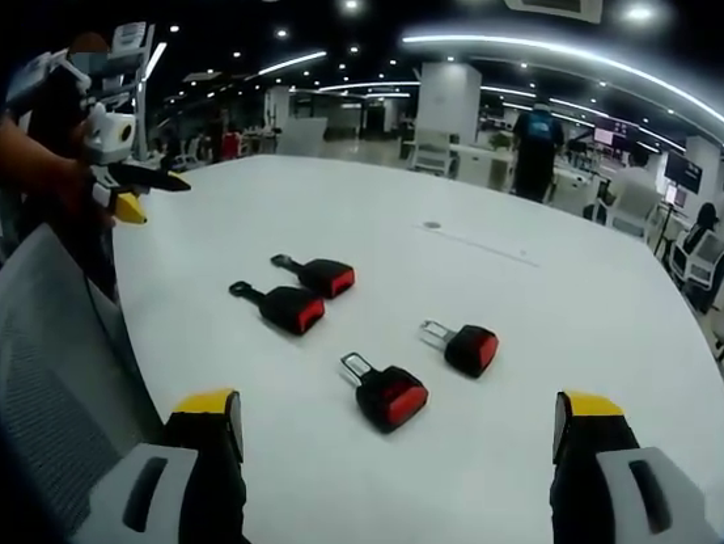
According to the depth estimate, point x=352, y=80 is 198.7 inches from the camera.
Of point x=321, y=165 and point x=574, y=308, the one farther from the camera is point x=321, y=165.
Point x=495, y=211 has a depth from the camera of 29.7 inches.
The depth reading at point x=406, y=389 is 8.5 inches.
